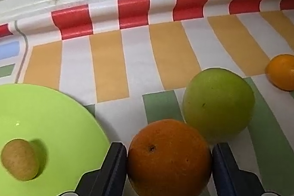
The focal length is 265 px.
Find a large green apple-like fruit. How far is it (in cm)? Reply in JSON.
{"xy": [219, 103], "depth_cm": 16.4}
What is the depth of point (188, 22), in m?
0.305
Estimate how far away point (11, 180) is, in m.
0.157
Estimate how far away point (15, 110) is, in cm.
19.5
